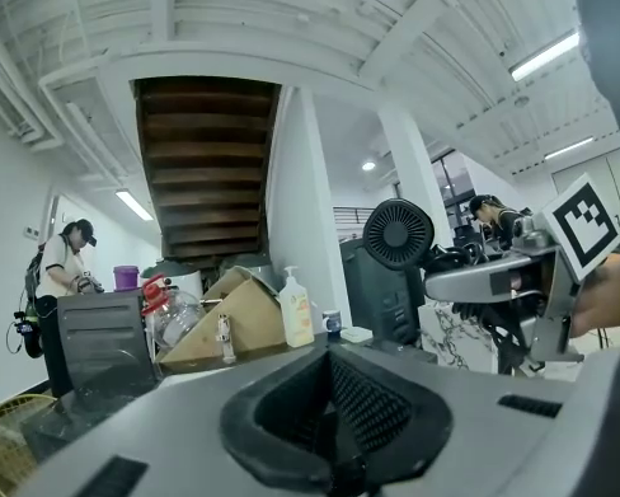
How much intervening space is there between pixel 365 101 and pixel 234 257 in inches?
78.27

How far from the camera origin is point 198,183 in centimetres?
193.5

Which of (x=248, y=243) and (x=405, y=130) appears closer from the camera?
(x=405, y=130)

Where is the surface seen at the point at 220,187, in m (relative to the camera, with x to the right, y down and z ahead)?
(-1.071, -0.720, 2.120)

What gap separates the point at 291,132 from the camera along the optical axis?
1571 mm

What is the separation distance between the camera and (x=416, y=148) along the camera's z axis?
137.6 centimetres

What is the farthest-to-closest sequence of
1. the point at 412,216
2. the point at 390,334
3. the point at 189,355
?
the point at 390,334, the point at 189,355, the point at 412,216

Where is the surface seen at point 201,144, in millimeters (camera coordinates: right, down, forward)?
(-1108, -1042, 1659)

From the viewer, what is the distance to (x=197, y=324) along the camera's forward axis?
654 mm

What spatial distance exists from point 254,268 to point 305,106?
1.493 metres

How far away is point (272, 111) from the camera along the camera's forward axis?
1.582 m

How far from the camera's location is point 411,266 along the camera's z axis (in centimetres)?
17.0

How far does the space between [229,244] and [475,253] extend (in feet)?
9.786

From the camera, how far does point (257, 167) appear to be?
81.45 inches

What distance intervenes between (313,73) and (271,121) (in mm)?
630

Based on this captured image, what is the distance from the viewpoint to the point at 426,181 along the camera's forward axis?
131.9 cm

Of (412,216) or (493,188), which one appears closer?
(412,216)

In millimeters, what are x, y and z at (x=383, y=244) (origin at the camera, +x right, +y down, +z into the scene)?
(73, -4, 183)

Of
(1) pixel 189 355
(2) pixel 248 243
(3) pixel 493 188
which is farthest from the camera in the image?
(3) pixel 493 188

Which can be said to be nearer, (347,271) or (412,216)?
(412,216)

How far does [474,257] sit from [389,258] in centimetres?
9.5

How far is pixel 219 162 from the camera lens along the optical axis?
1.863 m

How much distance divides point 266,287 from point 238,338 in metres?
0.232
